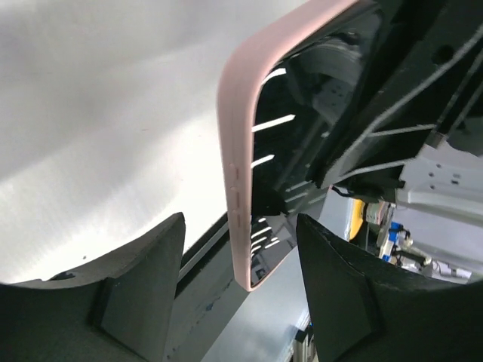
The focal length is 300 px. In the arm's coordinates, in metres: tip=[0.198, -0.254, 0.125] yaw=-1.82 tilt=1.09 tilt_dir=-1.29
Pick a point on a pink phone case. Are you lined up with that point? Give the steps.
Pink phone case: pixel (242, 83)
Where the gripper would land if lowered vertically: (240, 219)
Offset right in the picture ≈ -0.035 m
Offset up in the picture ≈ 0.068 m
Picture right, in the arm's axes = (cos(yaw), sin(yaw)) = (cos(-1.82), sin(-1.82)) = (-0.247, -0.969)
Picture up, in the arm's axes = (-sin(yaw), cos(yaw)) = (0.969, -0.247)
Move = offset right × picture right + offset up × picture up = -0.035 × (-0.247, -0.969) + 0.068 × (0.969, -0.247) = (0.075, 0.017) m
Goal = tip + move = (0.198, -0.254) + (0.075, 0.017) = (0.273, -0.237) m
Length of the move = √(0.075² + 0.017²) = 0.077 m
Lined up (within 0.02 m)? 0.077 ≥ 0.02, so no
